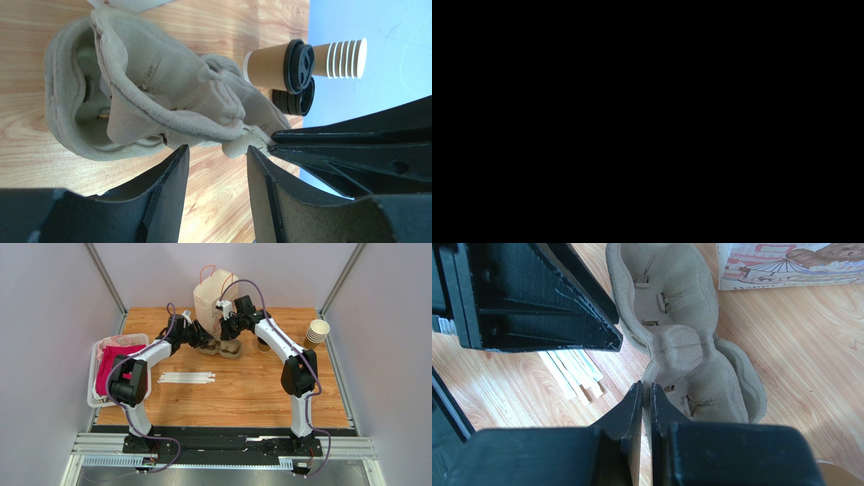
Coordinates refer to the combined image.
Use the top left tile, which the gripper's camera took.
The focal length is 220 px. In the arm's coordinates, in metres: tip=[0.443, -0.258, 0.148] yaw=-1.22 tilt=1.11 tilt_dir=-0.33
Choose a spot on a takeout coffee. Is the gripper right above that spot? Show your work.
Takeout coffee: at (274, 66)
Spot straight below the gripper: (155, 139)
Error right in the image ≈ 0.221 m
Error up in the image ≈ 0.089 m
Image right, in the arm's axes = (cos(yaw), sin(yaw)) = (cos(-1.22), sin(-1.22)) = (0.344, -0.939)
Image up, in the arm's axes = (-sin(yaw), cos(yaw)) = (0.939, 0.344)
Move = error right × image right + error up × image up = 0.221 × (0.344, -0.939) + 0.089 × (0.939, 0.344) = (0.160, -0.177) m
Target = tip + move = (0.443, -0.258) + (0.160, -0.177) = (0.603, -0.435) m
Length of the move = √(0.160² + (-0.177)²) = 0.239 m
Lined up (within 0.02 m)? 0.239 ≥ 0.02, so no
